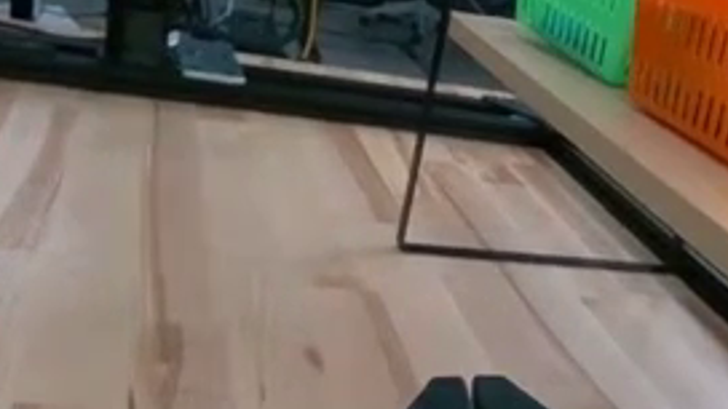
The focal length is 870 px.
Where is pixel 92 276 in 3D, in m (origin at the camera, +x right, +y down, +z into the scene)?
(-0.136, 0.037, 0.442)

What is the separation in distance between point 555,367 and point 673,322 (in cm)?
11.8

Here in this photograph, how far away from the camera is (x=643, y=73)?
0.364m

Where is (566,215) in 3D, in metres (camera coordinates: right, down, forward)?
(0.155, 0.009, 0.664)

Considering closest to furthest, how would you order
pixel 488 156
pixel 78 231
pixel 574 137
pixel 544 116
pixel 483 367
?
pixel 574 137
pixel 544 116
pixel 483 367
pixel 78 231
pixel 488 156

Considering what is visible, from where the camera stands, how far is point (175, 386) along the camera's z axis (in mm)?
372

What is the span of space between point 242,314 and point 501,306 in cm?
15.5

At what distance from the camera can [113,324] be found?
405 millimetres

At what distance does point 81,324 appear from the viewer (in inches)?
15.75

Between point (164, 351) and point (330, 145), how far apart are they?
33.4 cm

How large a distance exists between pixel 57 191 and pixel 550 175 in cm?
40.7

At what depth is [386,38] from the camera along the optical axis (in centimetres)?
393.1

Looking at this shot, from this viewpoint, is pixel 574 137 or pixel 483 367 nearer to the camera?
pixel 574 137

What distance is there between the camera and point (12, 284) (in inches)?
16.54

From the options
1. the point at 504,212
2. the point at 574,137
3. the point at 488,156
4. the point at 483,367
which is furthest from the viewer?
the point at 488,156

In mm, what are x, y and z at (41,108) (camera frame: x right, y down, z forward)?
(-234, -69, 656)

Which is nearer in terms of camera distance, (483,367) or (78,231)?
(483,367)

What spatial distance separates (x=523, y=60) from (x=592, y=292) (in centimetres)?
18.9

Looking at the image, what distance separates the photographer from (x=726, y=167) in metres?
0.312

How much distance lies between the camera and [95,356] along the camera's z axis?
38.0 cm

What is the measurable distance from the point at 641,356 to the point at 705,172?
7.83 inches

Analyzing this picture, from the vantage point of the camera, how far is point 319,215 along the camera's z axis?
57.2cm
